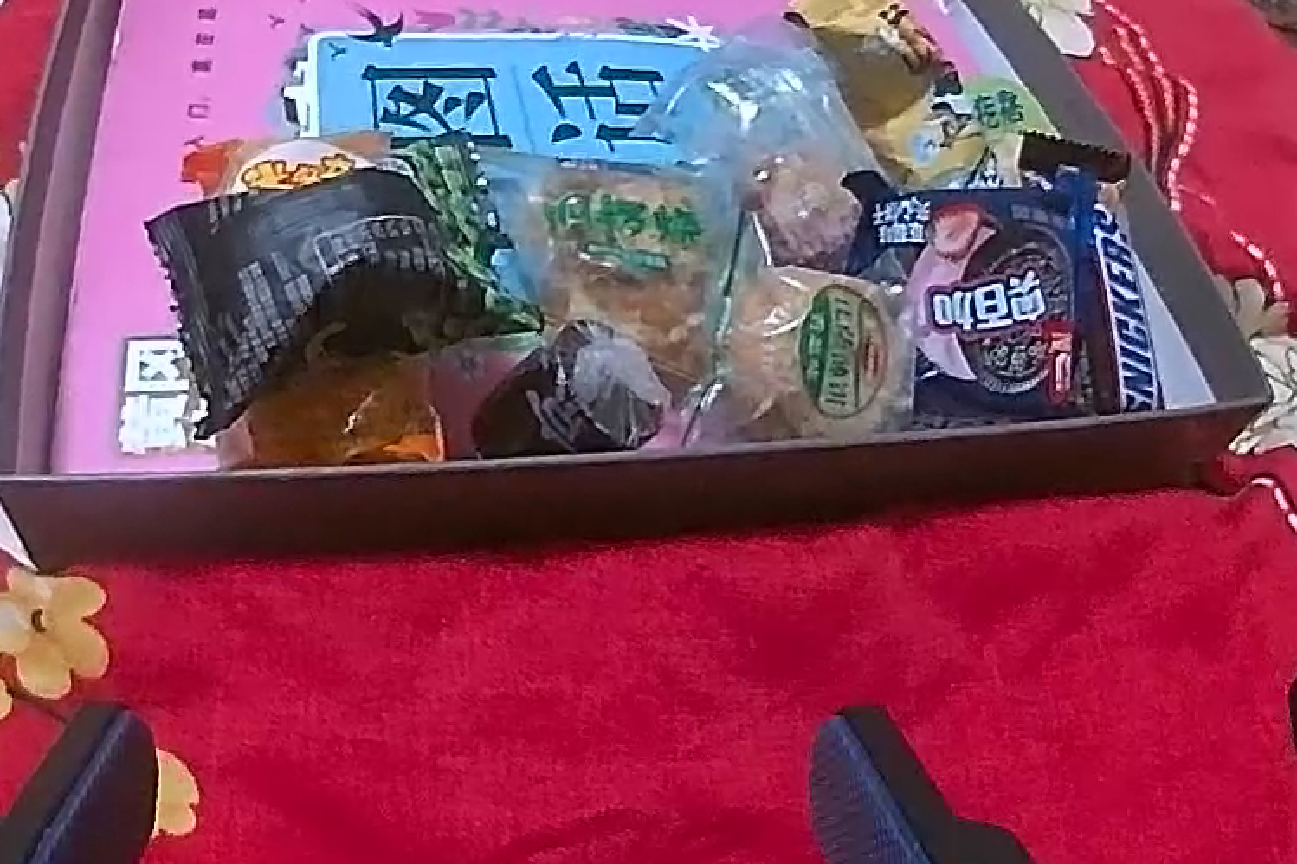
Suppose the blue cookie pack gets flicked horizontally so it crosses the whole picture before leaving. Does it go right or left?
Answer:
left
If the yellow wrapper drifted to the left in the image and the orange sweet at (340, 430) didn't move, would the two get closer horizontally?
Answer:
yes
If the picture loses rows of pixels from its bottom, does the yellow wrapper outlast the blue cookie pack?
Answer:
yes
Switching this landscape shot to portrait by rotating it 90 degrees to the right, is the yellow wrapper above or below the small dark sweet at (575, 392)?
Answer:
below
If the orange sweet at (340, 430) were moved halfway toward the blue cookie pack, would it then be right of the blue cookie pack in the camera's view?
Answer:
no
Filling the blank in 'the round cake is to the ___ of the small dark sweet at (575, 392)', which word makes it false, right or left?
Answer:
left
